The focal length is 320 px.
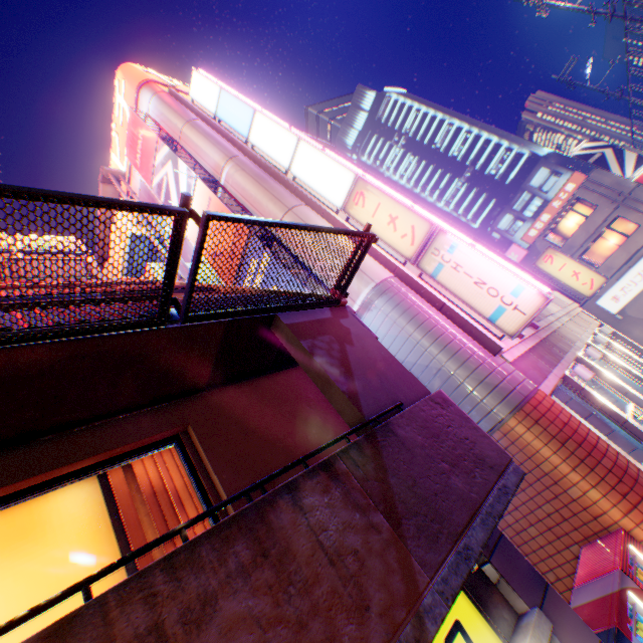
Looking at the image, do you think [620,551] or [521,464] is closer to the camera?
[620,551]

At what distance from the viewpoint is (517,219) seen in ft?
170

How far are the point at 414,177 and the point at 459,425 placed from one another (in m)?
68.5

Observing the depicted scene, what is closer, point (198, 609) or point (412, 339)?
point (198, 609)

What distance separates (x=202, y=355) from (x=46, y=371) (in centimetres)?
141

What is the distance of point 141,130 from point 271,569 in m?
21.0

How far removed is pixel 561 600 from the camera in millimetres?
3520

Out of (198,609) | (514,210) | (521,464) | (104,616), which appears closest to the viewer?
(104,616)

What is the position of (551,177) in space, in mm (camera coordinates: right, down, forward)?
(34498, -21665, 48312)

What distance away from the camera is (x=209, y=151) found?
14.2 metres

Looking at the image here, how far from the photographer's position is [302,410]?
4.67 m

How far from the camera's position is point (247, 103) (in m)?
14.6

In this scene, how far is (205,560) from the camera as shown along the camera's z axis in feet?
5.82

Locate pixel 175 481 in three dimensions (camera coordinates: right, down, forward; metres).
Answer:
(-1.64, 1.80, 3.61)

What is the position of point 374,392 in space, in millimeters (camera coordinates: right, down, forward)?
(608, 816, 3705)

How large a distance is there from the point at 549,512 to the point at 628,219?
26.7 metres

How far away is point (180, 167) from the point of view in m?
14.3

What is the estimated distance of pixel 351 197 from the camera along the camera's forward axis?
11.2 metres

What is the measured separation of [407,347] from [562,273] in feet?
50.0

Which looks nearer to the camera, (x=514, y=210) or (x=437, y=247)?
(x=437, y=247)

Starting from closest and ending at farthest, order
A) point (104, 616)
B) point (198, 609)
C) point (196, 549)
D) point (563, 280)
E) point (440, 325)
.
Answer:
1. point (104, 616)
2. point (198, 609)
3. point (196, 549)
4. point (440, 325)
5. point (563, 280)

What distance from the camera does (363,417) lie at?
3.33 m

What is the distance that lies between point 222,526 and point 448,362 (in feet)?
22.7
